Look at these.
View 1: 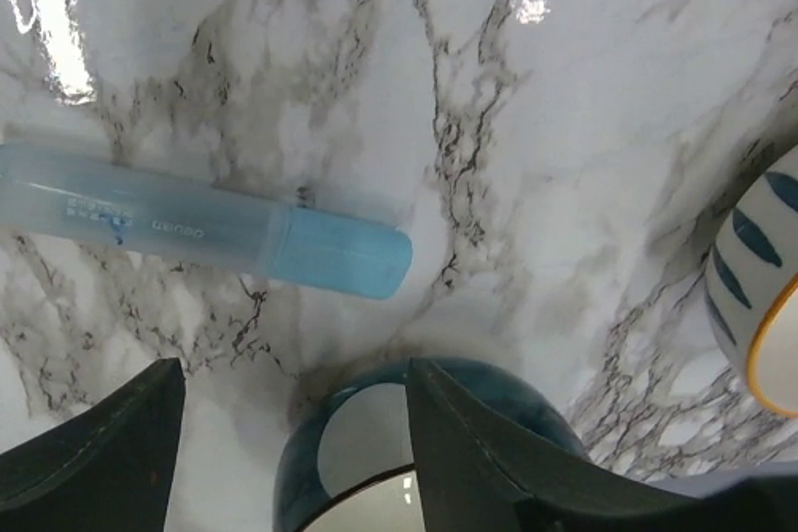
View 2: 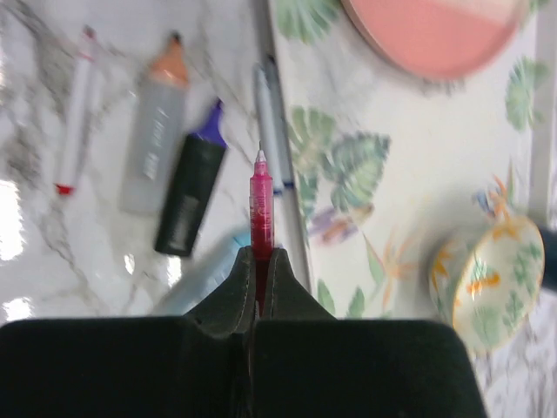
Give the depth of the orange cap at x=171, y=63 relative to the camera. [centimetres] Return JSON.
{"estimate_cm": 18.8}

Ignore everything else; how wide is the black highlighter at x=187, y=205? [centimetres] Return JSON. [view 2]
{"estimate_cm": 2.4}

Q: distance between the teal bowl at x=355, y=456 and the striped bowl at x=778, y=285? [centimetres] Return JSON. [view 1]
{"estimate_cm": 12.7}

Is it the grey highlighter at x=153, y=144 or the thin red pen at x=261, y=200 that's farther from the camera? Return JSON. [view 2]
{"estimate": "grey highlighter"}

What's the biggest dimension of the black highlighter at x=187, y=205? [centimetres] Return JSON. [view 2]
{"estimate_cm": 9.8}

